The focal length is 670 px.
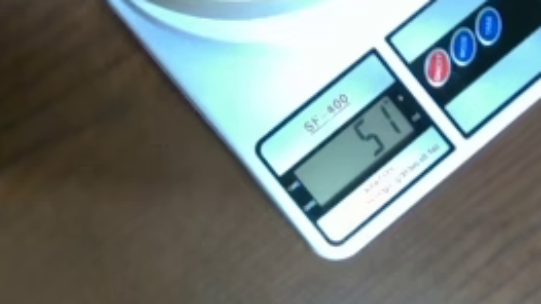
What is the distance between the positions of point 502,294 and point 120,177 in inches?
7.02

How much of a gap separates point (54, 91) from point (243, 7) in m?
0.126

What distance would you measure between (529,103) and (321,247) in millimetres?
111

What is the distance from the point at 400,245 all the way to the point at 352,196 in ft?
0.116

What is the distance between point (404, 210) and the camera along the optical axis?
294 mm

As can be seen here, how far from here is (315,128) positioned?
288 mm

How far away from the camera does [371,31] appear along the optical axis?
296mm

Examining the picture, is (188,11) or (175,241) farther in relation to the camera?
(175,241)

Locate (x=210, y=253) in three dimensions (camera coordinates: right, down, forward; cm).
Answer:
(-2.7, 4.6, 29.7)

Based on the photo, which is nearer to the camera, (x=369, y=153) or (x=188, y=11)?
(x=188, y=11)

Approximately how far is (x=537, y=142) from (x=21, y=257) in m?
0.240

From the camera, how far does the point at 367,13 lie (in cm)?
29.8

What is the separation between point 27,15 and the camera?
1.018ft

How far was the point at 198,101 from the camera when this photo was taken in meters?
0.284

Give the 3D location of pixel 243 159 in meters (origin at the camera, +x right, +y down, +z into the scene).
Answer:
(-0.012, 0.003, 0.283)

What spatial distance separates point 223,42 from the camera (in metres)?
0.285

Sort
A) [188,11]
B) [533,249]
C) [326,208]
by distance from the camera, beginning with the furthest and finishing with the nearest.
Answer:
[533,249] > [326,208] > [188,11]

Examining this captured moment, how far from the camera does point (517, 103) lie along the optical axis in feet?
0.994

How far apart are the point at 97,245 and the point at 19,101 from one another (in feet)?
0.252

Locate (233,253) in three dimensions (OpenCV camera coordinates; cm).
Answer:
(-1.7, 4.6, 29.7)

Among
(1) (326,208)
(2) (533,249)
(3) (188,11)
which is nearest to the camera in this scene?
(3) (188,11)

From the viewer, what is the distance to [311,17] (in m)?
0.282
